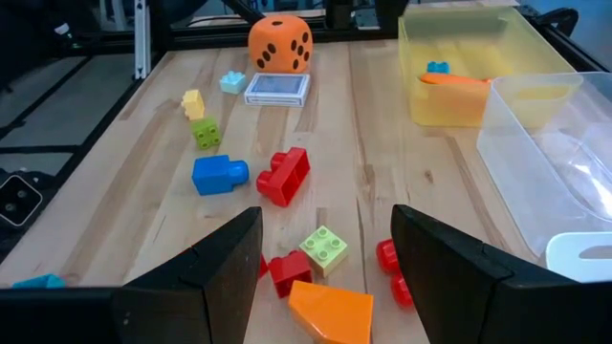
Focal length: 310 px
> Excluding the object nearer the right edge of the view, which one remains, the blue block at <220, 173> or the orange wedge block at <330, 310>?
the blue block
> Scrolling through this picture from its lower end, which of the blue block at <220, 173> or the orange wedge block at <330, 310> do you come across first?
the orange wedge block
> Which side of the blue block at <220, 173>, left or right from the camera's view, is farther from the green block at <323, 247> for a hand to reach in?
left
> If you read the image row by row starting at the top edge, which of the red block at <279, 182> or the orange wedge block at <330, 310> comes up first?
the red block
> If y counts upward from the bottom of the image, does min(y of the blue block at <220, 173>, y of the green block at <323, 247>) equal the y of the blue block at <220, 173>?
no
